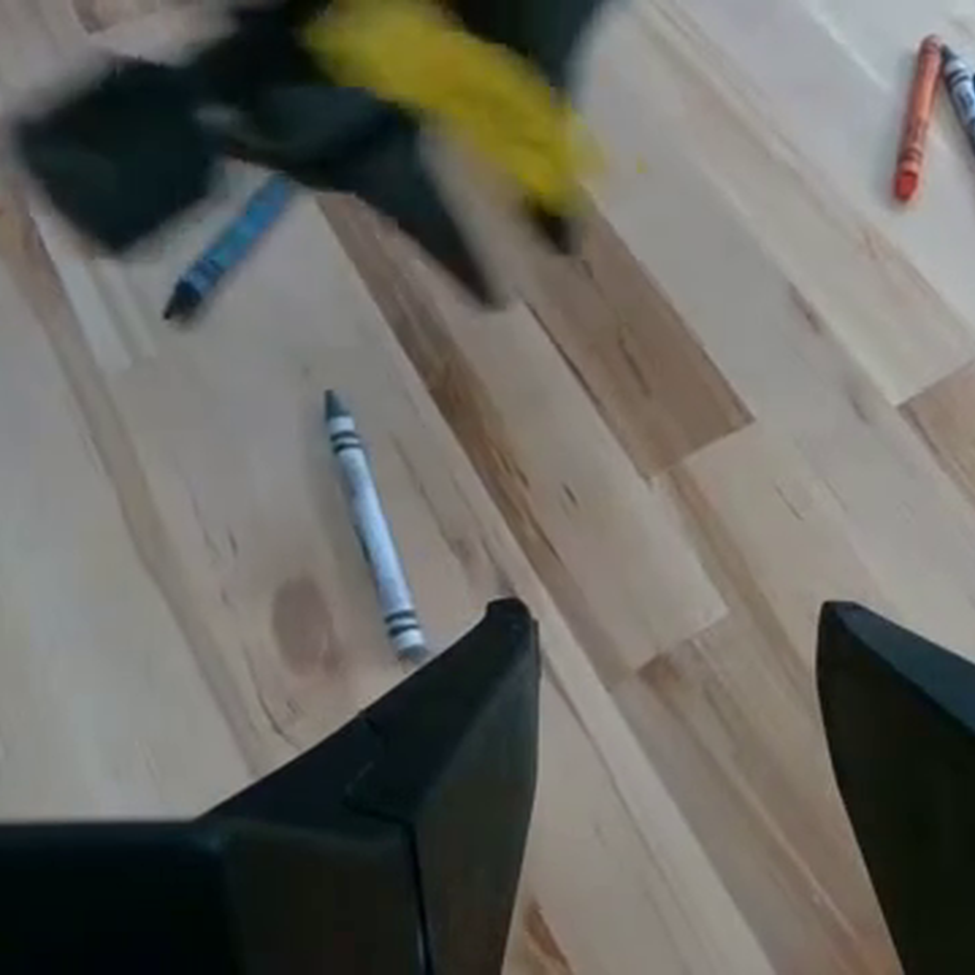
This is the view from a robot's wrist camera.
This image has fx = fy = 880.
An arrow in the image starts at the orange crayon @ x=927, y=71 and ends at the grey-blue crayon @ x=342, y=434. Ignoring vertical movement, which way does it point, right or left?

left

Of the gripper's left or right sides in the wrist camera view, which one has the grey-blue crayon @ x=342, y=434?

left

If rows were numbered upward starting from the bottom edge, which of the grey-blue crayon @ x=342, y=434 or the orange crayon @ x=927, y=71 would be in a lower-numbered row?

the grey-blue crayon

If this photo were rotated 90 degrees clockwise, would the orange crayon @ x=927, y=71 end up nearer the top or bottom?

bottom

